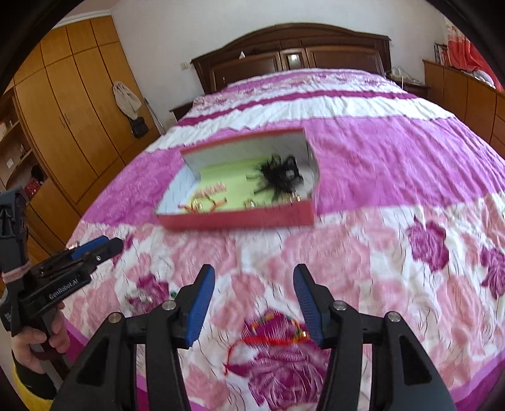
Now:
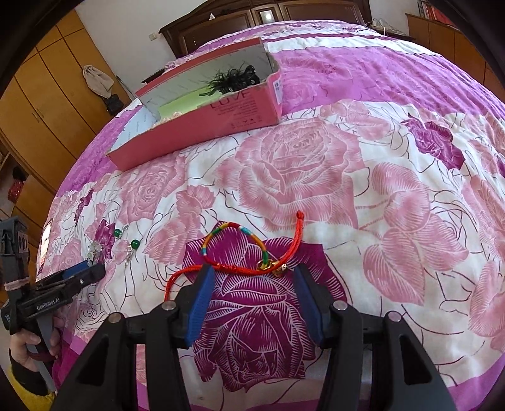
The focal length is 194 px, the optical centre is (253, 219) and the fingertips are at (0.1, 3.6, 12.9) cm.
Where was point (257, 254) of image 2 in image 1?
[293, 331]
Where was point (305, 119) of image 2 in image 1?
[334, 225]
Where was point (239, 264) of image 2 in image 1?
[281, 337]
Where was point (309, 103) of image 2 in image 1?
[338, 207]
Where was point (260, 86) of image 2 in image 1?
[306, 201]
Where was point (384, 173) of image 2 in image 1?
[381, 286]
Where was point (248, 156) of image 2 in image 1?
[290, 257]
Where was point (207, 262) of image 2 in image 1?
[260, 335]
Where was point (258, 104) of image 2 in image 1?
[301, 212]
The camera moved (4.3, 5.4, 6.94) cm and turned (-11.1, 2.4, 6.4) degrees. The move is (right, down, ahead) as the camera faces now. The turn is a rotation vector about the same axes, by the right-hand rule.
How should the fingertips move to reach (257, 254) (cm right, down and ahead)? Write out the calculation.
Same point in image 1: (293, 331)
Lens distortion: too large to triangulate
Depth by eye ≈ 12.1 cm
Right of the camera = (x - centre x) × depth / focal length = (257 - 253) × 12.1 / 194 = 0.2 cm
Down from the camera = (y - centre y) × depth / focal length = (254 - 219) × 12.1 / 194 = 2.2 cm
From the fingertips = (right, down, depth) - fingertips = (0.2, 2.2, 12.1) - (0.1, 3.6, 12.9) = (0.1, -1.4, -0.8) cm
Between the fingers? maybe
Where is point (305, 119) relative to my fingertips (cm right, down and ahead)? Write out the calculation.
Same point in image 1: (334, 225)
Lens distortion: too large to triangulate
Depth by eye ≈ 18.2 cm
Right of the camera ≈ 5.6 cm
Down from the camera ≈ -10.8 cm
From the fingertips = (right, down, depth) - fingertips = (5.6, -10.8, 18.2) - (0.1, 3.6, 12.9) = (5.5, -14.4, 5.3) cm
Between the fingers? no
